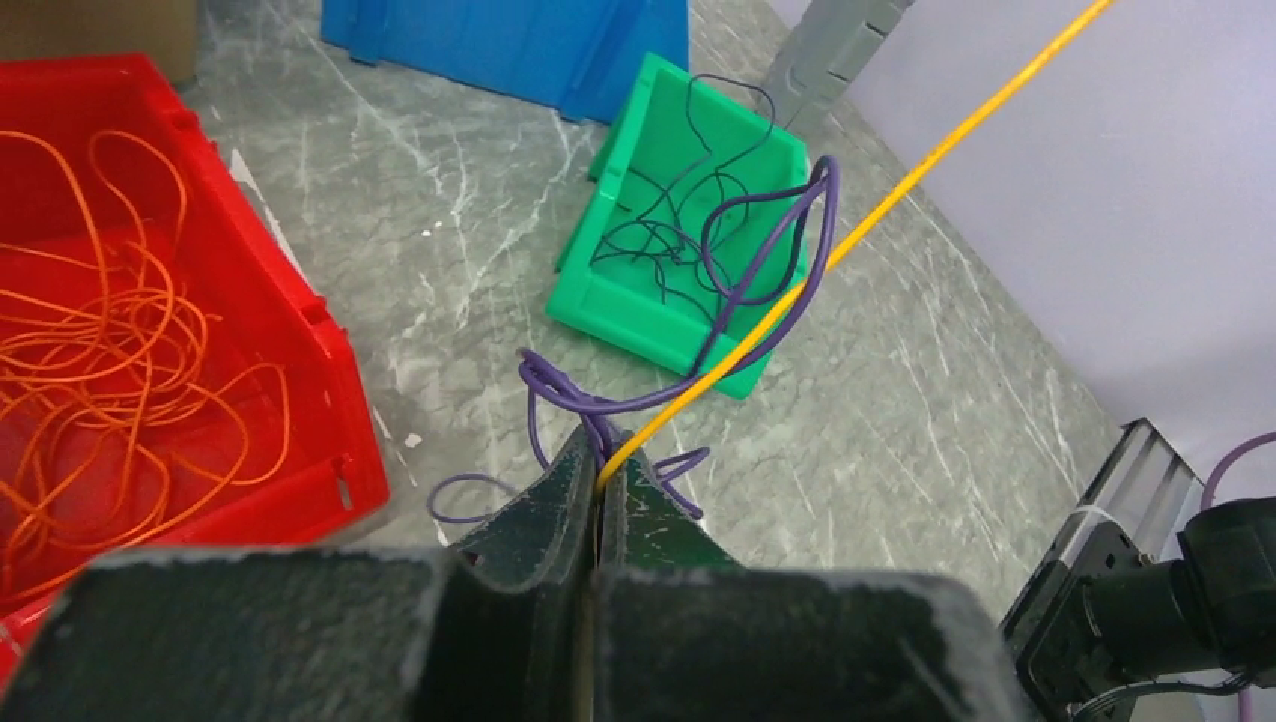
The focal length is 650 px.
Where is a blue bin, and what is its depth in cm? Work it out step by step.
Pixel: (542, 51)
Edge pixels: (355, 61), (688, 61)
Span in the image = 688 - 355 = 333 px
Real span ≈ 20.7 cm
Distance = focal length · real span / span in the image = 650 · 20.7 / 333 = 40.4 cm
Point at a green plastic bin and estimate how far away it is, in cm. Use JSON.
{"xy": [608, 300], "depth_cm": 32.9}
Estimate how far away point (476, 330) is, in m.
0.333
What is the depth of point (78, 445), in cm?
22.5
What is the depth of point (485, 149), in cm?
40.3
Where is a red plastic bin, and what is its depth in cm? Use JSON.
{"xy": [68, 98], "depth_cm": 21.9}
